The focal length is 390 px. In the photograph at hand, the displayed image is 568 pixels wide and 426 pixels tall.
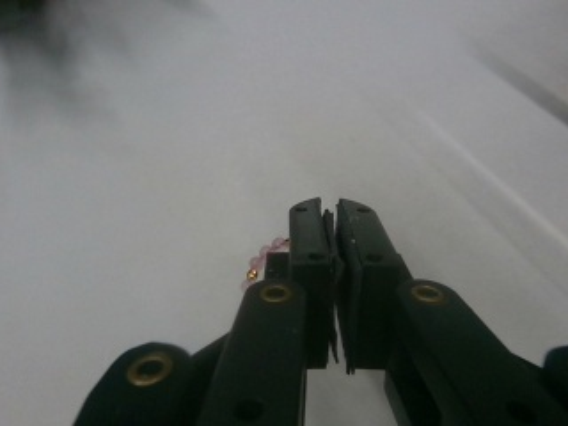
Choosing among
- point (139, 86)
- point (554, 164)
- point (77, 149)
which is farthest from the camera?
point (139, 86)

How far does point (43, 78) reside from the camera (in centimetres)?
22.8

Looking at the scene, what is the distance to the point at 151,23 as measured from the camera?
0.815 feet

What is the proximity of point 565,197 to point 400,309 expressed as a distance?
0.430 feet

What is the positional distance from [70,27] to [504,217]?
28.1 cm

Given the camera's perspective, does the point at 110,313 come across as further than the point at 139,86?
No

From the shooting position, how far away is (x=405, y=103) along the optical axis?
192 mm

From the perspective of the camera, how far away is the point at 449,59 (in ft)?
0.68

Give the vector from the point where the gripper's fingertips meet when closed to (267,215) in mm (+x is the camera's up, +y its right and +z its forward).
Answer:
(5, -18, 52)

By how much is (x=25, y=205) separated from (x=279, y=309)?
0.17m

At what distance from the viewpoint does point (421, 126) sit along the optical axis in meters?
0.18

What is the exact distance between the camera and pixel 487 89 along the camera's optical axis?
19.2 centimetres

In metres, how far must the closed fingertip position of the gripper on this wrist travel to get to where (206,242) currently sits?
0.07

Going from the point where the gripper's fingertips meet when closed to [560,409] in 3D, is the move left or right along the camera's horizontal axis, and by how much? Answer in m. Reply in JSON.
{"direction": "right", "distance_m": 0.023}

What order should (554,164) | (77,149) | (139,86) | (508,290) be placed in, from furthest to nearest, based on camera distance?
(139,86) → (77,149) → (554,164) → (508,290)

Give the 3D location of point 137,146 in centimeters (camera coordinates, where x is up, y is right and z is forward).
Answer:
(3.3, -7.3, 19.3)

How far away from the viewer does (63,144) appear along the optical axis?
198mm

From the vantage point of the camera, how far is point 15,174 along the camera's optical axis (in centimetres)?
19.0

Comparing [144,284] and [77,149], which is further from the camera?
[77,149]

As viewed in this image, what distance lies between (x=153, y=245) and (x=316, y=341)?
10.2cm

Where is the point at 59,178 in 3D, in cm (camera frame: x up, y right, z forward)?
(1.7, -10.8, 18.6)

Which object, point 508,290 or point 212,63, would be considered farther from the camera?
point 212,63

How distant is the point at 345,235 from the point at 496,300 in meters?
0.08

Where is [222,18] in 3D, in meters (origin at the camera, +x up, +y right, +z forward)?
(0.124, -0.039, 0.245)

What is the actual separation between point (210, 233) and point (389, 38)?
15.4 centimetres

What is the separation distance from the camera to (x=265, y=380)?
51 millimetres

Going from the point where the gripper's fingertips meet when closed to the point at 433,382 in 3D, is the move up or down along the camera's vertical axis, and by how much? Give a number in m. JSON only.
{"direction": "down", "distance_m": 0.018}
